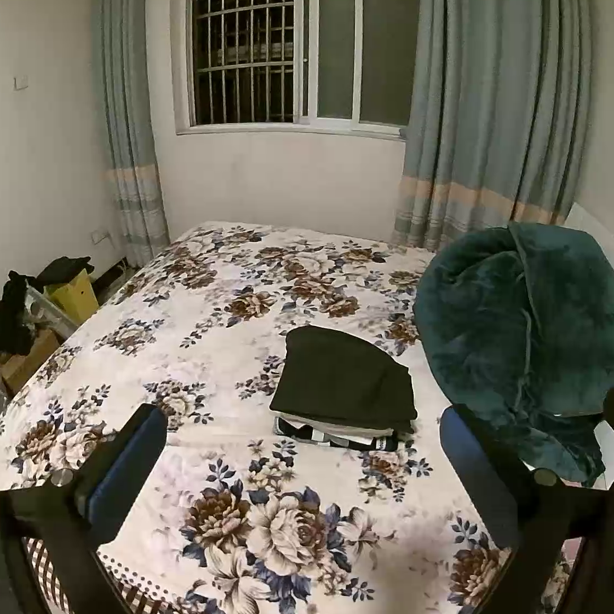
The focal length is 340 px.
The breadth of the dark garment located at x=336, y=379 is about 301 mm.
From the lens, the floral sheet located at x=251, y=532 is about 584 mm away.
